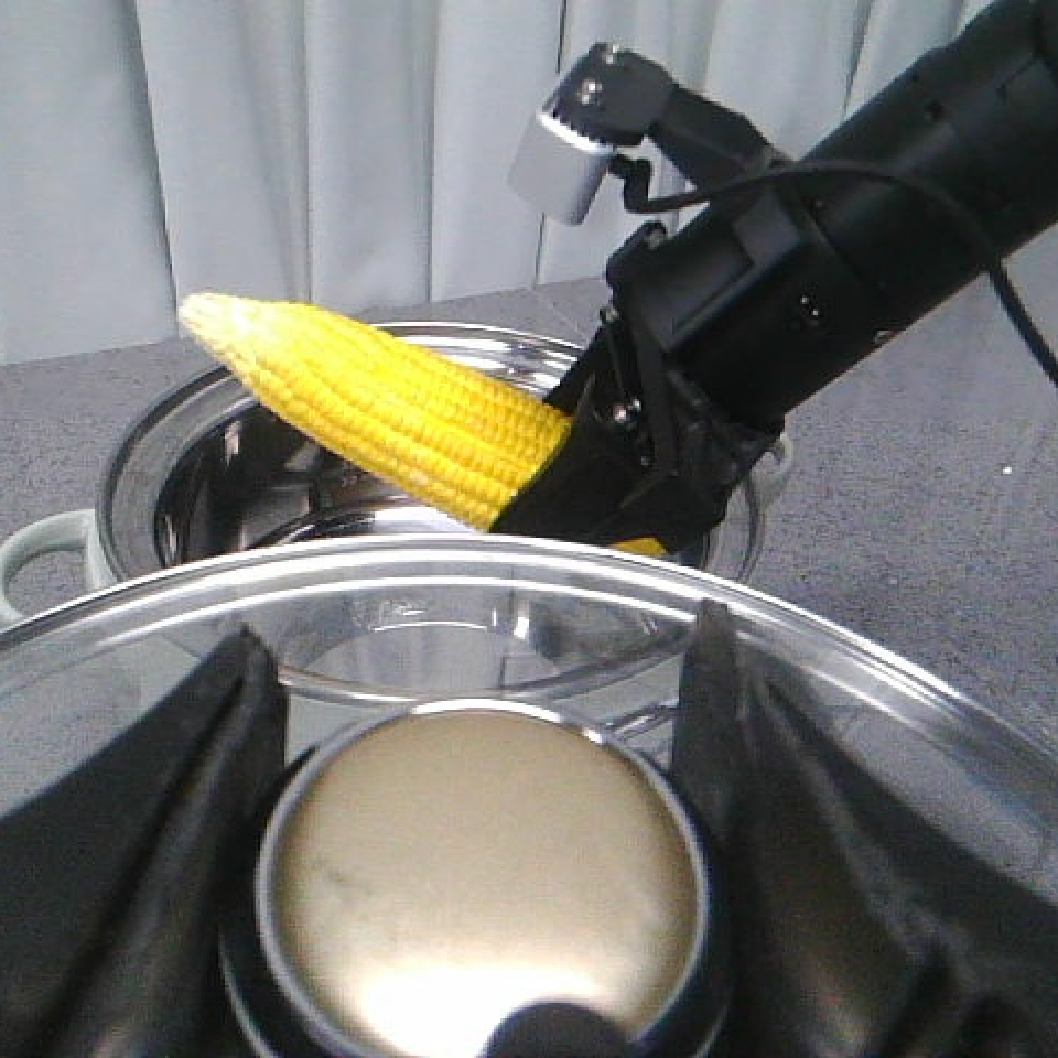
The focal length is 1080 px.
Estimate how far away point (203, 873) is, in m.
0.086
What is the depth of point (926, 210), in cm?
27.6
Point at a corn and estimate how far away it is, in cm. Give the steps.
Position in the image: (428, 424)
Opposite edges: (184, 302), (533, 477)
Size in the image = √((533 − 184)² + (477 − 302)²) = 390 px
Real size ≈ 14.1 cm
Distance = focal length × real size ÷ size in the image = 1080 × 14.1 ÷ 390 = 39.0 cm
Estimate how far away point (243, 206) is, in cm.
72.2
